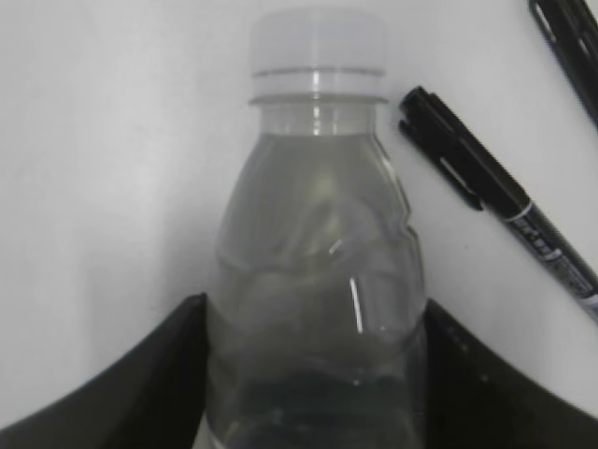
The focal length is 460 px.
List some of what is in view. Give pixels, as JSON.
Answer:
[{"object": "water bottle", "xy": [317, 234]}]

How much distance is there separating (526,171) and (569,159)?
1.4 cm

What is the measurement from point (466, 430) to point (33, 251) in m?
0.121

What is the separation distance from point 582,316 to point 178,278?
0.132 m

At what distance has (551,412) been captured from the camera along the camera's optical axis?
0.070 meters

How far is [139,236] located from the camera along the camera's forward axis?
5.33 inches

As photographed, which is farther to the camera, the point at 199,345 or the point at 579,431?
the point at 199,345

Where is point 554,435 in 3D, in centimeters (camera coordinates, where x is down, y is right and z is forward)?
(3.1, 3.5, 6.3)

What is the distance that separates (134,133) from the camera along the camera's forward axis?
0.430 ft

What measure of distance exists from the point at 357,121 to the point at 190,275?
6.8cm

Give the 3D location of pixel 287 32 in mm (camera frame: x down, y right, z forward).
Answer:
(-49, -3, 129)

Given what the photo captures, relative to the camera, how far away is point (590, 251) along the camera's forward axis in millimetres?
150

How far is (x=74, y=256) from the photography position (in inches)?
5.30

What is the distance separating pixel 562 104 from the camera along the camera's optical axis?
14.2 cm

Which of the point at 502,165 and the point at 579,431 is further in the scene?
the point at 502,165

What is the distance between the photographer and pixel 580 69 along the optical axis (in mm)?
135

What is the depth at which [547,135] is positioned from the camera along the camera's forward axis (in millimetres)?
143

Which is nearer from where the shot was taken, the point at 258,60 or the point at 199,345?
the point at 199,345
